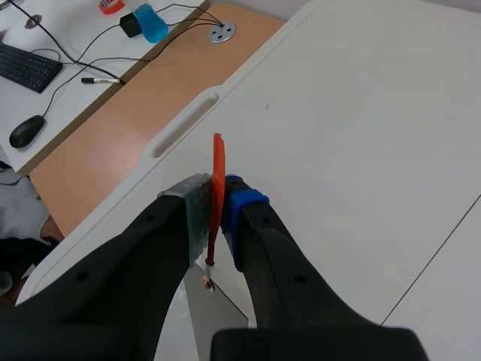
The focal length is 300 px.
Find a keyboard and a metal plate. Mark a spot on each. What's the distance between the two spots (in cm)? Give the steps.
Keyboard: at (32, 71), depth ≈ 91.0 cm
Metal plate: at (219, 34), depth ≈ 77.0 cm
Offset in the image plane ≈ 60.1 cm
Depth offset = 91.0 − 77.0 = 14.0 cm
Total distance = √(offset in the image plane² + depth offset²) = √(60.1² + 14.0²) = 61.7 cm
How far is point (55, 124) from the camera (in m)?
0.774
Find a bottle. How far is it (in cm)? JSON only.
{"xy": [152, 25], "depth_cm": 79.7}
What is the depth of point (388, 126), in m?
0.276
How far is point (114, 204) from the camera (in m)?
0.320
